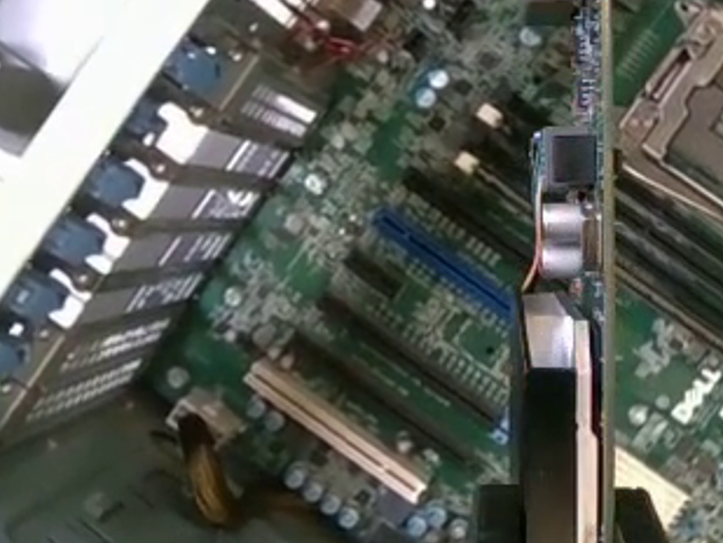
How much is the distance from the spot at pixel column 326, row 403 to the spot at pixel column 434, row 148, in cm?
11.4cm
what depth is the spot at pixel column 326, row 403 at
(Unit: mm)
389mm
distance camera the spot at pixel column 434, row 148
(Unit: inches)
14.9in
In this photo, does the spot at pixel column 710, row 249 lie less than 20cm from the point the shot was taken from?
no
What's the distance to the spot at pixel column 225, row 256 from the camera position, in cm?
39.7cm
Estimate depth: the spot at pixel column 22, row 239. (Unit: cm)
25.0cm
